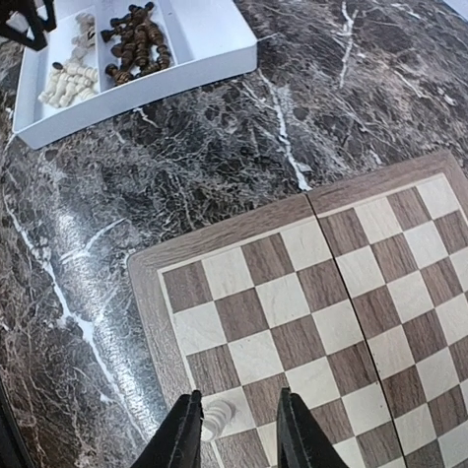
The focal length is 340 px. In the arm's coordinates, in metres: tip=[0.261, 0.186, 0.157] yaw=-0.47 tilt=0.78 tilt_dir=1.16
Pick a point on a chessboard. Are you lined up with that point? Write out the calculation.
Chessboard: at (362, 293)
Where the gripper would land, going straight down: (251, 376)
Gap right in the image ≈ 0.077 m
Gap up in the image ≈ 0.054 m
Image right, in the arm's axes = (cos(yaw), sin(yaw)) = (cos(-0.47), sin(-0.47)) = (0.892, -0.453)
Image up, in the arm's axes = (-sin(yaw), cos(yaw)) = (0.453, 0.892)
Move = gap right × image right + gap up × image up = 0.077 × (0.892, -0.453) + 0.054 × (0.453, 0.892) = (0.093, 0.013) m
Goal = tip + move = (0.261, 0.186) + (0.093, 0.013) = (0.354, 0.199) m
Distance to move = √(0.093² + 0.013²) = 0.094 m
Lined up (within 0.02 m)? 0.094 ≥ 0.02, so no
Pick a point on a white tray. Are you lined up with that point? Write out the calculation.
White tray: at (211, 41)
Where the gripper would land, going straight down: (251, 376)
Gap right in the image ≈ -0.040 m
Gap up in the image ≈ 0.337 m
Image right, in the arm's axes = (cos(yaw), sin(yaw)) = (cos(-0.47), sin(-0.47)) = (0.892, -0.453)
Image up, in the arm's axes = (-sin(yaw), cos(yaw)) = (0.453, 0.892)
Move = gap right × image right + gap up × image up = -0.040 × (0.892, -0.453) + 0.337 × (0.453, 0.892) = (0.117, 0.319) m
Goal = tip + move = (0.261, 0.186) + (0.117, 0.319) = (0.378, 0.505) m
Distance to move = √(0.117² + 0.319²) = 0.340 m
Lined up (within 0.02 m)? 0.340 ≥ 0.02, so no
